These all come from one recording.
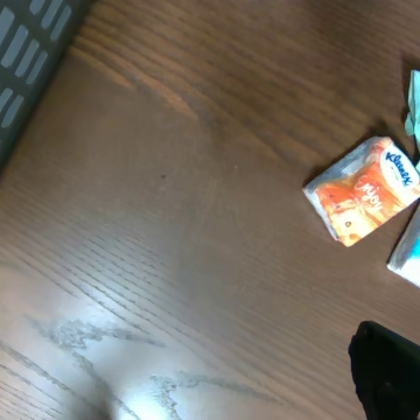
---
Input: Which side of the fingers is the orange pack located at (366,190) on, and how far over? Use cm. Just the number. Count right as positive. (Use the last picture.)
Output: 14.8
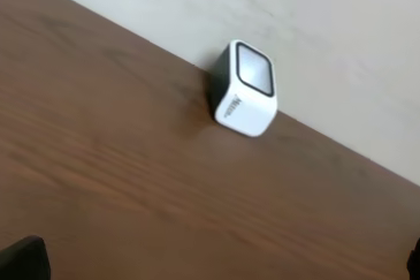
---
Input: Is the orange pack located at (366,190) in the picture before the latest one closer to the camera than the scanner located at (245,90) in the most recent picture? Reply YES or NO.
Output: YES
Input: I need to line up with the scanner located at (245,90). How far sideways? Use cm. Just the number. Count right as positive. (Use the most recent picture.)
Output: 2.7
